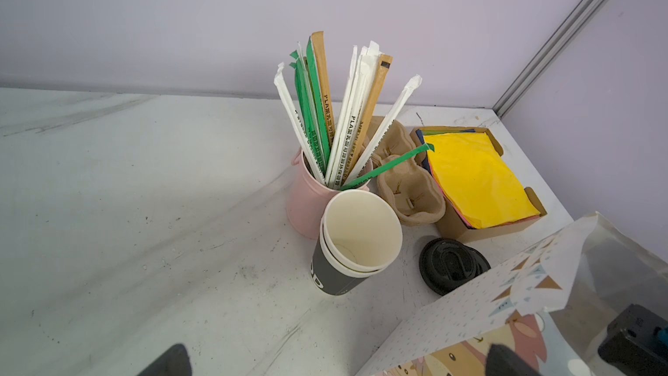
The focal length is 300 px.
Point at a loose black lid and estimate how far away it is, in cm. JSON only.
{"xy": [452, 265], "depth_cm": 44.5}
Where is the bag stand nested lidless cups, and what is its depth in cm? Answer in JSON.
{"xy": [356, 240], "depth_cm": 38.0}
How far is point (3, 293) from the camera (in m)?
0.289
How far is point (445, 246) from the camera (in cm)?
46.1
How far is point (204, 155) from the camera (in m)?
0.448
